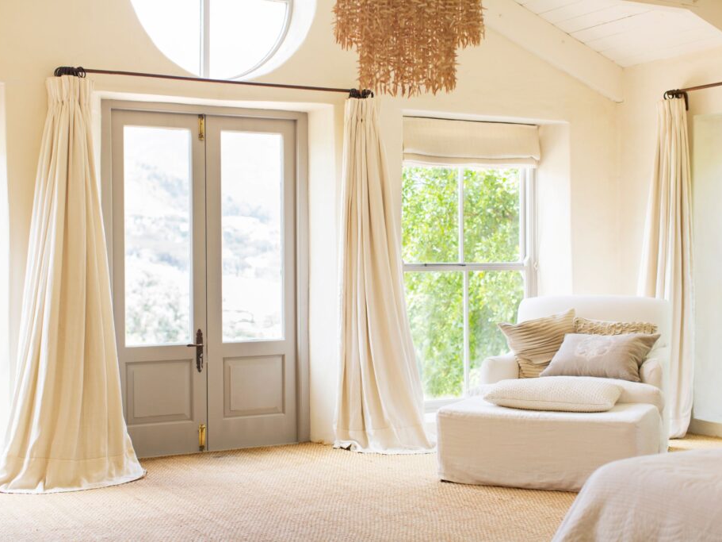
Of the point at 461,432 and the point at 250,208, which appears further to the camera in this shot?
the point at 250,208

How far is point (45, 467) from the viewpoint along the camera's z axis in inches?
160

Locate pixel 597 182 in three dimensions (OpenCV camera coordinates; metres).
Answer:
(1.54, -0.57, 5.63)

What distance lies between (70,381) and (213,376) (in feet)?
3.21

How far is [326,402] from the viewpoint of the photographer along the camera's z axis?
5.04 meters

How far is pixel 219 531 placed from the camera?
3384mm

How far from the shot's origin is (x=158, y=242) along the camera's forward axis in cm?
479

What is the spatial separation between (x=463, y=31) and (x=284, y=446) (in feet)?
9.68

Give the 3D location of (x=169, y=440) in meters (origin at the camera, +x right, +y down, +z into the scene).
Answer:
(-1.06, 0.94, 4.81)

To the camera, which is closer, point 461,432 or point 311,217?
point 461,432

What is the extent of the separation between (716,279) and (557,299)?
114cm

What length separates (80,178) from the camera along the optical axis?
4.21m

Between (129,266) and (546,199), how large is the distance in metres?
2.71

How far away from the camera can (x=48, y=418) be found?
407cm

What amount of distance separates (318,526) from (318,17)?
2818 millimetres

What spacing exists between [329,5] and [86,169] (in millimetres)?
1661

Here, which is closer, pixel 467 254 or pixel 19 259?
pixel 19 259

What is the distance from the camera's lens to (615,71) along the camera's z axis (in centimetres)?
563

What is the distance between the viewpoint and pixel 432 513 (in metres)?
3.60

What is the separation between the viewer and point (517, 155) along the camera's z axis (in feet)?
18.4

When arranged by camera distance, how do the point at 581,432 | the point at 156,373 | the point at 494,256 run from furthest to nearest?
the point at 494,256 > the point at 156,373 > the point at 581,432

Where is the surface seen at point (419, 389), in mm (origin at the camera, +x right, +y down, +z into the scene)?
(336, 677, 4949)

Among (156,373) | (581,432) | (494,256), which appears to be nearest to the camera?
(581,432)
